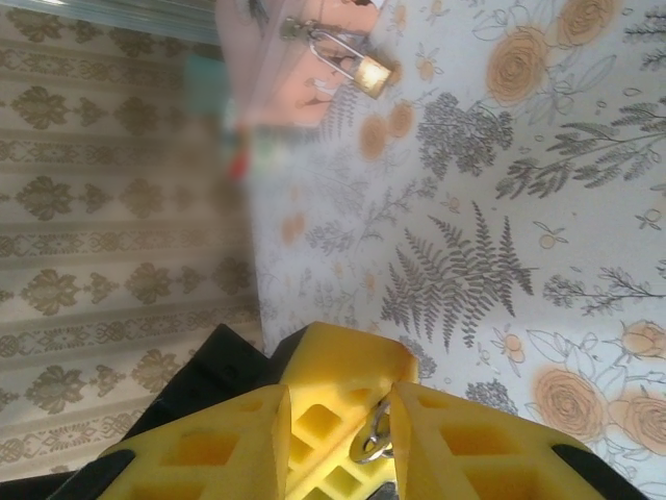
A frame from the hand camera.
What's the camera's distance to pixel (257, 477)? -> 6.0 cm.
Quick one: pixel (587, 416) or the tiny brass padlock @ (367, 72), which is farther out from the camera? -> The tiny brass padlock @ (367, 72).
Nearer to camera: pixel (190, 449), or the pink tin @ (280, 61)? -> Pixel (190, 449).
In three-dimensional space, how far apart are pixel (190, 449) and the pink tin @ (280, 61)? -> 34.7 cm.
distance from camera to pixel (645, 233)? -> 18.4 cm.
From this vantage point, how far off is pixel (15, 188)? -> 59.2 cm.
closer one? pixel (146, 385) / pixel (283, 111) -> Pixel (283, 111).
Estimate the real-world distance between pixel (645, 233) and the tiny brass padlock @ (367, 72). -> 23.1 cm.
